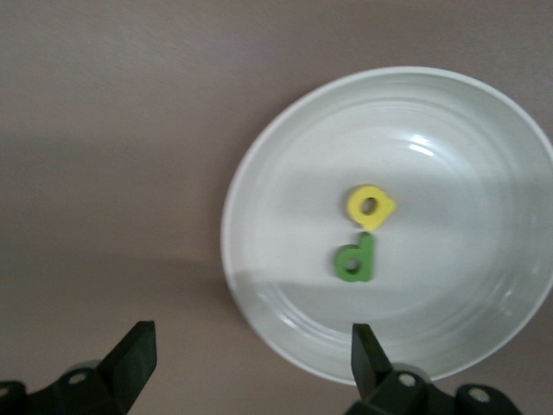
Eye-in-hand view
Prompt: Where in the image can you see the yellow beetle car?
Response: Not visible

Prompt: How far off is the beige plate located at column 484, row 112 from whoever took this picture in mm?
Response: 180

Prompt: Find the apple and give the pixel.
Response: No apple visible

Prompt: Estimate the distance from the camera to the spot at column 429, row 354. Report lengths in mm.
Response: 223

